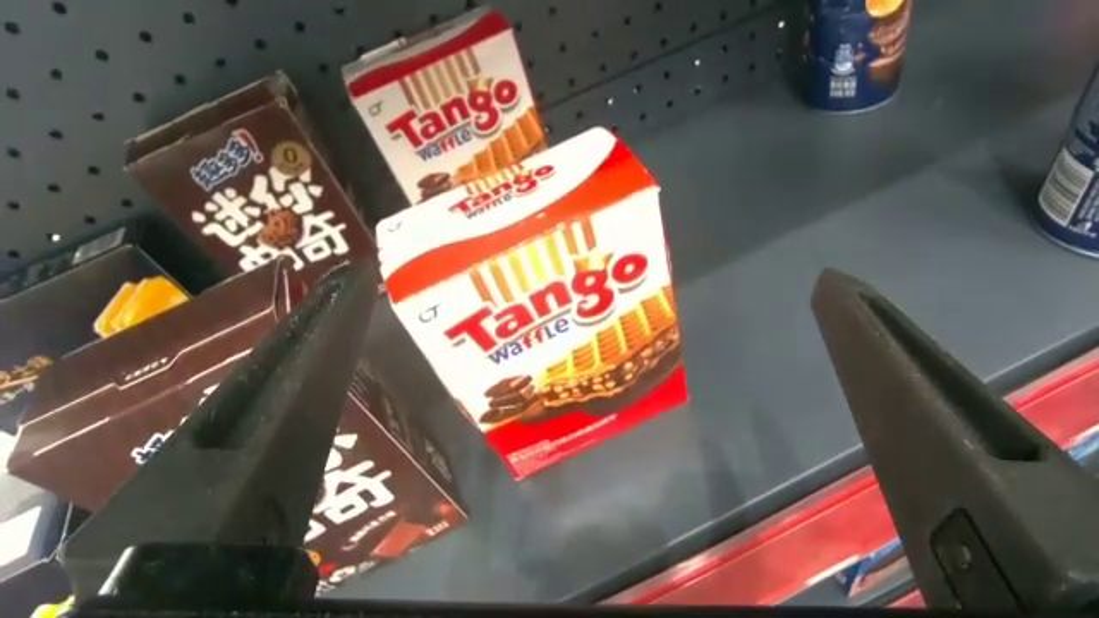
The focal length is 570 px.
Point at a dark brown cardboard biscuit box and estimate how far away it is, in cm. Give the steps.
Pixel: (230, 165)
Opposite edges: (186, 232), (323, 161)
Size in pixels = sqrt((323 - 186)^2 + (232 - 161)^2) = 154 px
True size: about 8.7 cm
Distance from the camera = focal length * true size / size in pixels = 570 * 8.7 / 154 = 32.2 cm
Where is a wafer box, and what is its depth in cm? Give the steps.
Pixel: (528, 272)
Opposite edges: (428, 359), (667, 254)
Size in pixels = sqrt((667 - 428)^2 + (359 - 254)^2) = 261 px
True size: about 9.7 cm
Distance from the camera = focal length * true size / size in pixels = 570 * 9.7 / 261 = 21.2 cm
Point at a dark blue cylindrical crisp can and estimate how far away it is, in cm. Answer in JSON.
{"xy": [856, 28], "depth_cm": 35.7}
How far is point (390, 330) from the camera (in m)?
0.375
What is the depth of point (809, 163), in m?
0.381
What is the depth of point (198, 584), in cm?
6.1
